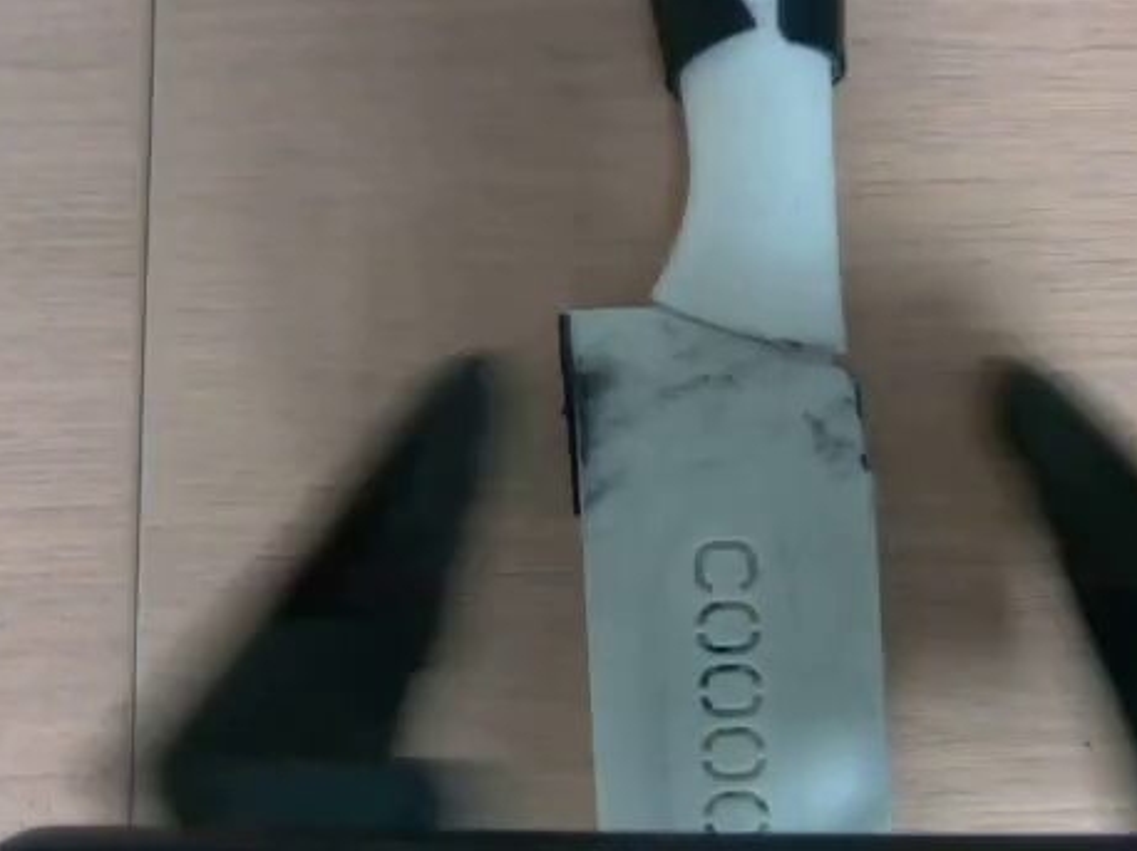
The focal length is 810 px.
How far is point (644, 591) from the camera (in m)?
0.120
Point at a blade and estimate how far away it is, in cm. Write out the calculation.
Pixel: (731, 529)
Edge pixels: (587, 581), (874, 561)
Span in the image = sqrt((874 - 587)^2 + (581 - 561)^2) = 288 px
Actual span ≈ 4.3 cm
Distance = focal length * actual span / span in the image = 810 * 4.3 / 288 = 12.1 cm
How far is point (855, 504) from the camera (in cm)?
12.1
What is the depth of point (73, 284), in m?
0.147
